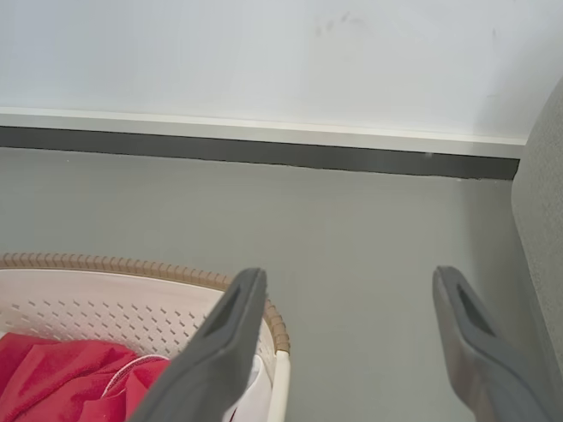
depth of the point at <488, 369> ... 0.070 metres
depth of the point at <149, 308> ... 0.389 metres
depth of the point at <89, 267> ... 0.373 metres
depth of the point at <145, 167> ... 0.672 metres
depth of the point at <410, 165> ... 0.606 metres
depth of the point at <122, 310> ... 0.397 metres
